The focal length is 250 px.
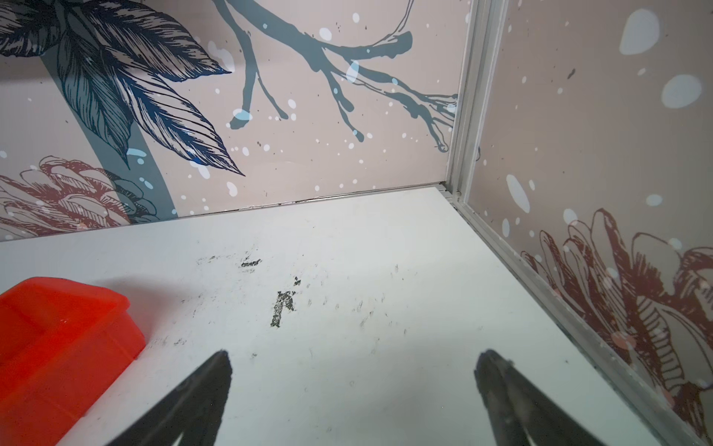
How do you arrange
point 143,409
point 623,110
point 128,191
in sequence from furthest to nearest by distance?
point 128,191, point 623,110, point 143,409

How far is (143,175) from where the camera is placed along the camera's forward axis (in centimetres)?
45.2

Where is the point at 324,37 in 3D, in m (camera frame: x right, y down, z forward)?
(-0.048, -0.268, 0.394)

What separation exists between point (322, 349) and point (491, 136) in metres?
0.41

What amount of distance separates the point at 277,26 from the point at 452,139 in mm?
356

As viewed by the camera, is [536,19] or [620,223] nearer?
[620,223]

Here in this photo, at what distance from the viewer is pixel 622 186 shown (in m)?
0.25

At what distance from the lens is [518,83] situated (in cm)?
35.6

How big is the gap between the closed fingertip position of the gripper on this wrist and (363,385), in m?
0.15

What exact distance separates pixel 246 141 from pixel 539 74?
45.5 centimetres

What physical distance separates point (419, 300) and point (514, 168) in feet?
0.84

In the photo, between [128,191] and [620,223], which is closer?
[620,223]

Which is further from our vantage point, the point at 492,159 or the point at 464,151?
the point at 464,151

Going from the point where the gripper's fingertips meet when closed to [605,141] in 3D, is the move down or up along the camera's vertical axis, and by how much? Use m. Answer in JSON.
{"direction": "up", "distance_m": 0.125}

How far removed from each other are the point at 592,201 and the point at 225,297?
436 millimetres

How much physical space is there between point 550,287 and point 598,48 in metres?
0.27

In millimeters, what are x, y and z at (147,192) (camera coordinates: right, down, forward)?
(-387, -47, 466)

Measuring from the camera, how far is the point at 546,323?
0.26 m

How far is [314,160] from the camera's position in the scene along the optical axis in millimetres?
488

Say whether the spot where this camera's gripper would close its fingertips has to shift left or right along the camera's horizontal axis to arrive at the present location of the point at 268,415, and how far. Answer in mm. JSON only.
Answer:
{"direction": "left", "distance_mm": 71}

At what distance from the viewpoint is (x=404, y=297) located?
292 millimetres

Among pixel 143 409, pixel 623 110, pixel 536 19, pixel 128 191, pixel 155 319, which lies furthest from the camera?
pixel 128 191

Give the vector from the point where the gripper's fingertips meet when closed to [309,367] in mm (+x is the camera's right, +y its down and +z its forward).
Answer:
(-42, 79, 141)

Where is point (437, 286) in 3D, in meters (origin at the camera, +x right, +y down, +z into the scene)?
(0.099, 0.076, 0.302)

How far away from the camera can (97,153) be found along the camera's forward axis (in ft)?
1.40

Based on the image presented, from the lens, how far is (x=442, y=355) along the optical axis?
0.779ft

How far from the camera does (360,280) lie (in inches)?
12.46
